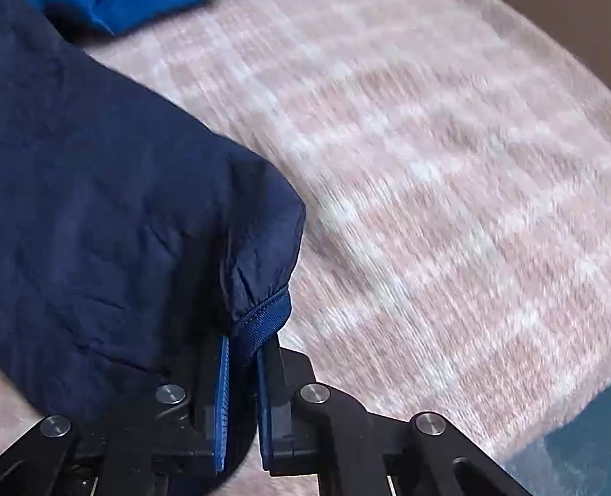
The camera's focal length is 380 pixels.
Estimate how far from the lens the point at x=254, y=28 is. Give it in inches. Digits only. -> 9.2
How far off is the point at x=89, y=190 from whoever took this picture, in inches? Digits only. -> 7.1
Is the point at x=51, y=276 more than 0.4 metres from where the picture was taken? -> no
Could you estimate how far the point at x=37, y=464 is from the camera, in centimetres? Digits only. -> 4.8
